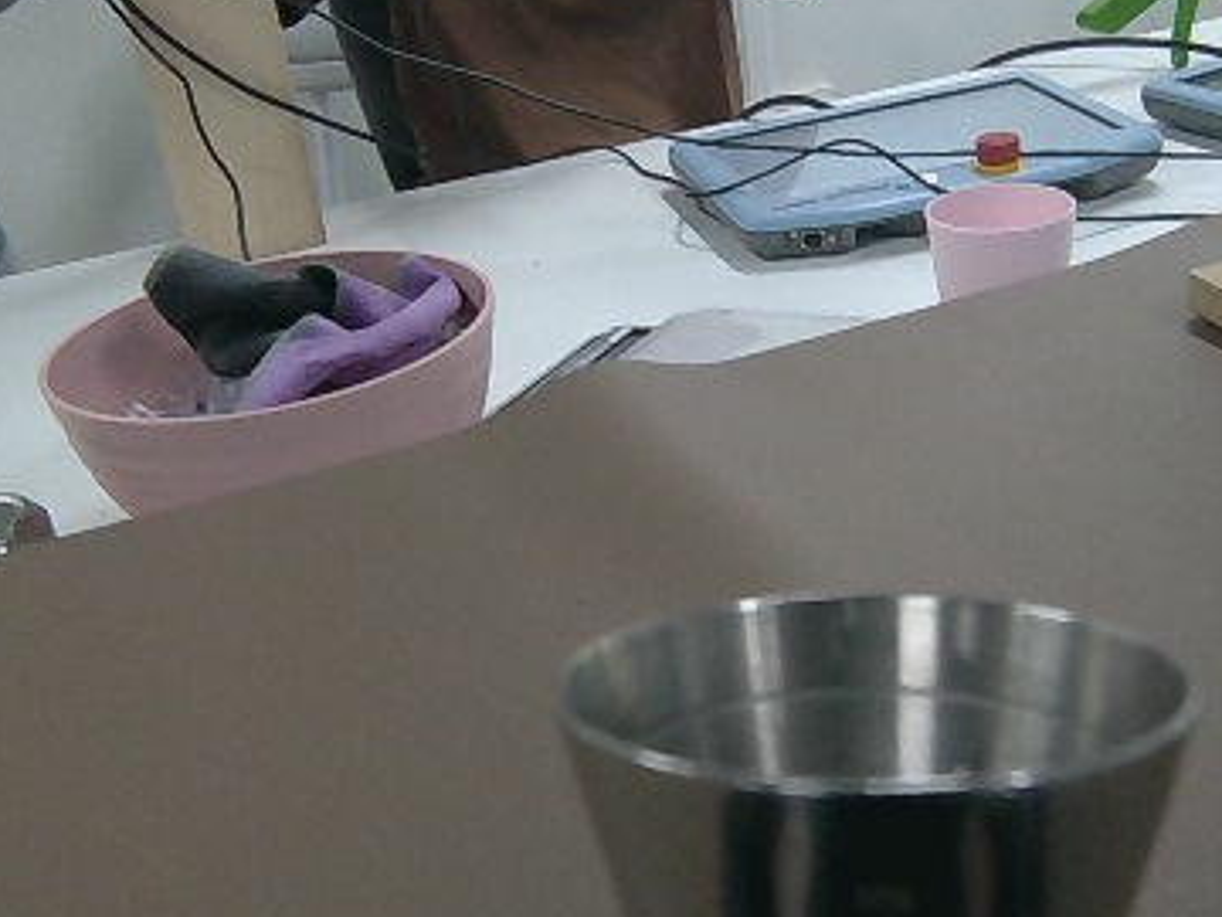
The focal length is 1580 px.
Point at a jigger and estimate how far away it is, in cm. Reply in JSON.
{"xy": [880, 810], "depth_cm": 16.2}
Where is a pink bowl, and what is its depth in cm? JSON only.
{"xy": [123, 361], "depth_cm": 72.6}
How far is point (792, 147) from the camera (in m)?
1.038
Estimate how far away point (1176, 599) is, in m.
0.422
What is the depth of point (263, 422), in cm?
60.7
